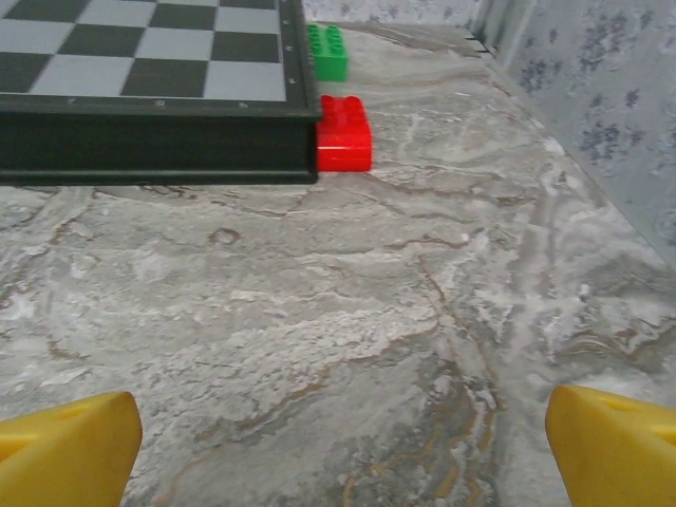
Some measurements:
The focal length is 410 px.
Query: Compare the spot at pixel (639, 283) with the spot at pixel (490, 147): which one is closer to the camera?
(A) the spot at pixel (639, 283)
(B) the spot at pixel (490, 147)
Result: A
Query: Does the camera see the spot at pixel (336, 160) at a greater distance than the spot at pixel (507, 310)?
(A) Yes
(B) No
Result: A
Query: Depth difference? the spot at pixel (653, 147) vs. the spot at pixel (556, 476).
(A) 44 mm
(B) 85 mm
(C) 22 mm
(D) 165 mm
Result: D
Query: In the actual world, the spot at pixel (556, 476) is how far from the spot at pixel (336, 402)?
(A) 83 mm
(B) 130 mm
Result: A
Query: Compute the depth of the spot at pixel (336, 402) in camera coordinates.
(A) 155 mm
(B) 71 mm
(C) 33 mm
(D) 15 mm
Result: A
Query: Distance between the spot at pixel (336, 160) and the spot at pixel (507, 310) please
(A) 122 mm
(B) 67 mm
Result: A
